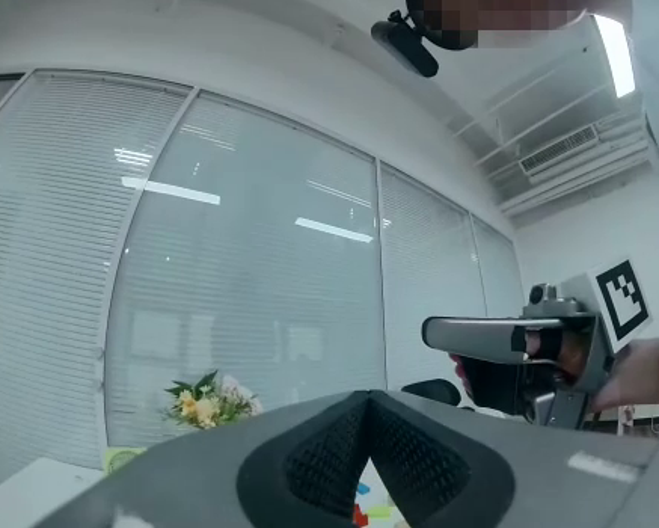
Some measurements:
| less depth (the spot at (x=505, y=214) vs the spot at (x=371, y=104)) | The spot at (x=371, y=104) |
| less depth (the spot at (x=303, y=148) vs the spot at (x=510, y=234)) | The spot at (x=303, y=148) |
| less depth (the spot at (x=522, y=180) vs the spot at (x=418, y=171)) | The spot at (x=418, y=171) |
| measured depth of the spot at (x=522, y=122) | 1.80 m |
